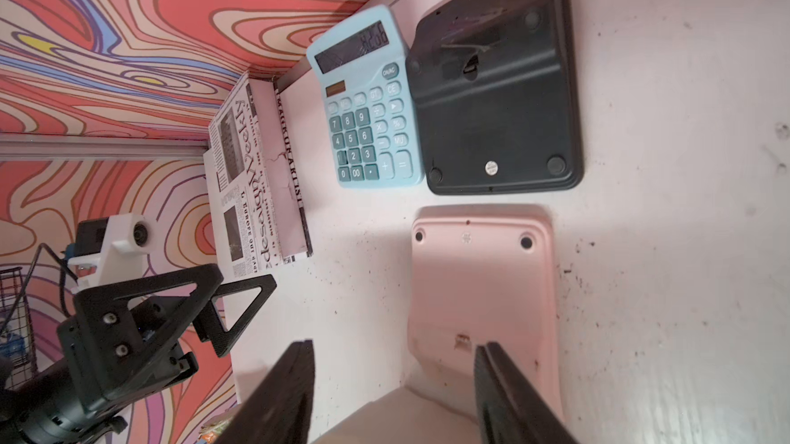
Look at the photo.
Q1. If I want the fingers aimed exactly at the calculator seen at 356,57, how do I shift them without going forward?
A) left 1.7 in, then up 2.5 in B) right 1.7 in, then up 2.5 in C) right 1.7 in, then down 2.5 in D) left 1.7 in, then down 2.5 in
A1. A) left 1.7 in, then up 2.5 in

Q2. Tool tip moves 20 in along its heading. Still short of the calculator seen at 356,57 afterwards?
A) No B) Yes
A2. A) No

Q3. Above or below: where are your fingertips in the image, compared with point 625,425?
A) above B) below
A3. A) above

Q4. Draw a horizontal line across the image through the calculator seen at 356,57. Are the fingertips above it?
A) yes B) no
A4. B) no

